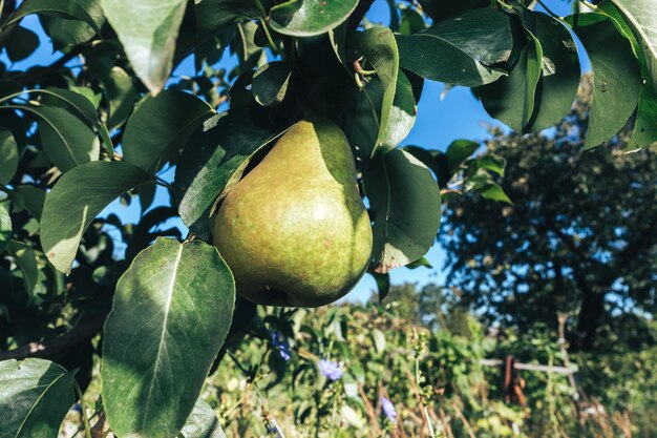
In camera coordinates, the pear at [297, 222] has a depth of 372 mm.
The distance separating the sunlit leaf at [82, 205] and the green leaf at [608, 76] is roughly 292 mm.
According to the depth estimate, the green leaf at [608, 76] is 428 mm from the camera.
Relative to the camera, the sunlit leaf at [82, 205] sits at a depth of 417 mm.
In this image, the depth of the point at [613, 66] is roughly 427 mm.
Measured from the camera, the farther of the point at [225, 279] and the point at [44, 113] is the point at [44, 113].
